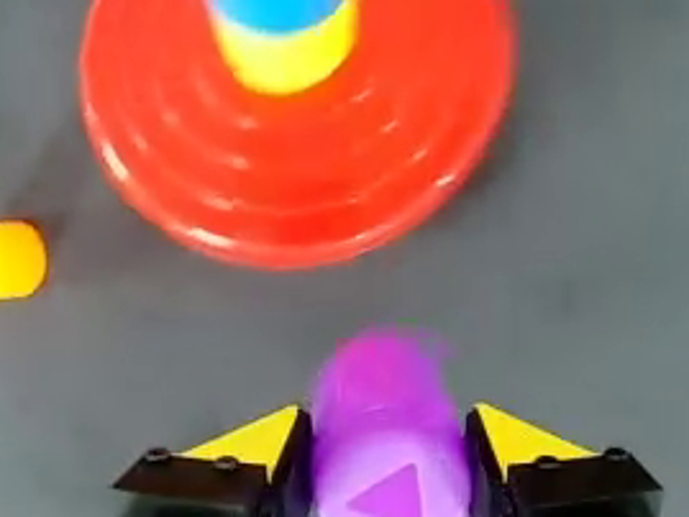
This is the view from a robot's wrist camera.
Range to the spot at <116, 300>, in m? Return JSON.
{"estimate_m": 0.214}

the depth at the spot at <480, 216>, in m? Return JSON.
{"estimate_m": 0.215}

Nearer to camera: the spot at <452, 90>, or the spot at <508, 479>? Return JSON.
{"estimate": "spot at <508, 479>"}

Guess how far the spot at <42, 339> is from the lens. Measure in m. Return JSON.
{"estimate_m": 0.214}

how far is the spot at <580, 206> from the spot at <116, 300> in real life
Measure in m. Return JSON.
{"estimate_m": 0.200}

